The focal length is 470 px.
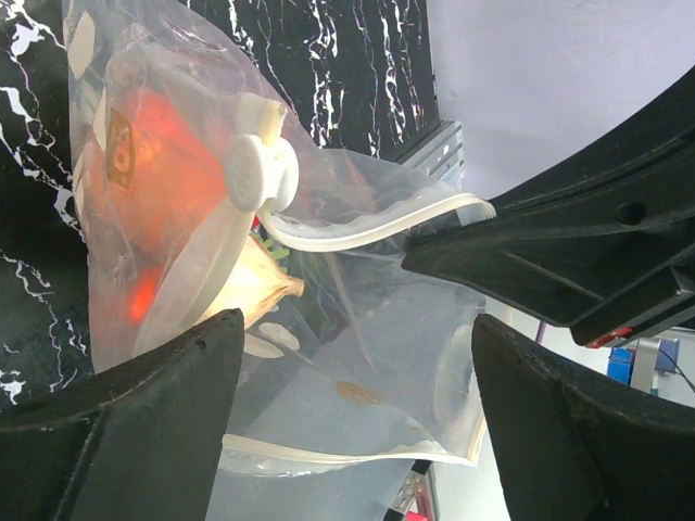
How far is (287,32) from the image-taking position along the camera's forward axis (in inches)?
16.15

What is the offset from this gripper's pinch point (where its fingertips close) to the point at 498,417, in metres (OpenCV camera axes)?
(0.036, 0.021, -0.030)

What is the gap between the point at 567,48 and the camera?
1.961 feet

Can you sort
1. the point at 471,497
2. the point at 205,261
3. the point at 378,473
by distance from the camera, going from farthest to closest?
the point at 471,497, the point at 378,473, the point at 205,261

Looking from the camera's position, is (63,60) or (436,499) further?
(436,499)

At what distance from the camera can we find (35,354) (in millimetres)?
277

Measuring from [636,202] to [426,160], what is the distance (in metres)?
0.531

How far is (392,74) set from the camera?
56.6 cm

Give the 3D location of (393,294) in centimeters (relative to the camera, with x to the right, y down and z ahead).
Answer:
(2.1, 1.6, 21.5)

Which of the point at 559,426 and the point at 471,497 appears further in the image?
the point at 471,497

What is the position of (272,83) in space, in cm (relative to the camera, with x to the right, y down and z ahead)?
(-6.4, -15.2, 40.4)

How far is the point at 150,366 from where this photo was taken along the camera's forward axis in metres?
0.097

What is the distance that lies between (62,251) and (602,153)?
28.7cm

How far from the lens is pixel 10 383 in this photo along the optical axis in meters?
0.269

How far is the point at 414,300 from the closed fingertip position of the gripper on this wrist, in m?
0.069

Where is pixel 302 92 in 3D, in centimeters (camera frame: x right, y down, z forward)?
(-4.1, -15.6, 43.8)

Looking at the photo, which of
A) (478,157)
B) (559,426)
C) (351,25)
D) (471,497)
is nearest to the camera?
(559,426)

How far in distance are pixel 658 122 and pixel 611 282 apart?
0.196 feet

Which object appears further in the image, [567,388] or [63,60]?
[63,60]

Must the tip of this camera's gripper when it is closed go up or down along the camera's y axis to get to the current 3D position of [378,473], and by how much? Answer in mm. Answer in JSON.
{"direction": "down", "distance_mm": 301}

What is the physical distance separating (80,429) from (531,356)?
85mm

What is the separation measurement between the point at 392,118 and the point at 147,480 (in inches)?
21.61

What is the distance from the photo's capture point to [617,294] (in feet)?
0.578

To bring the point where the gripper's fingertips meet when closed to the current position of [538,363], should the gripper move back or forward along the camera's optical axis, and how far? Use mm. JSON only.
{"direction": "back", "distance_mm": 52}

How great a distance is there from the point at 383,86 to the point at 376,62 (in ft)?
0.103

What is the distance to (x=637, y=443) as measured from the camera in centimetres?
5.9

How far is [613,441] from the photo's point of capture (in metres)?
0.065
